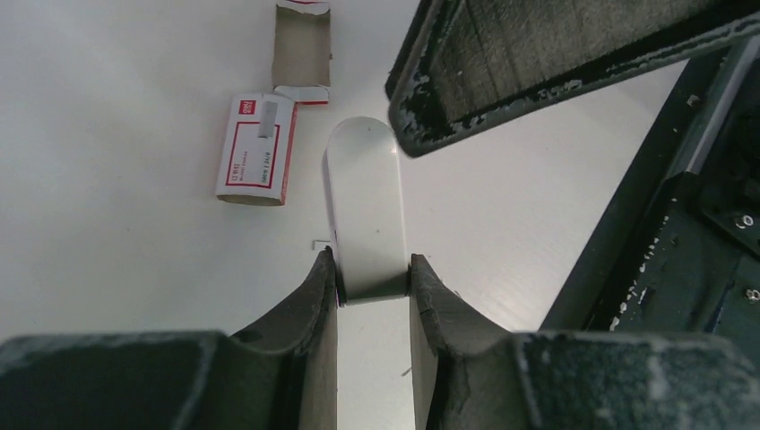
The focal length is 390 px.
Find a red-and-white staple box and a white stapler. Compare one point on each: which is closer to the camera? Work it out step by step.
Red-and-white staple box: at (254, 148), depth: about 22.8 cm
White stapler: at (366, 206), depth: about 11.8 cm
Compare the depths: 11.8 < 22.8
Closer to the camera: white stapler
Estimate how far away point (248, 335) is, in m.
0.074
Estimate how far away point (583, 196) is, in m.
0.281
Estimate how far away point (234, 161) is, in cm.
22.6
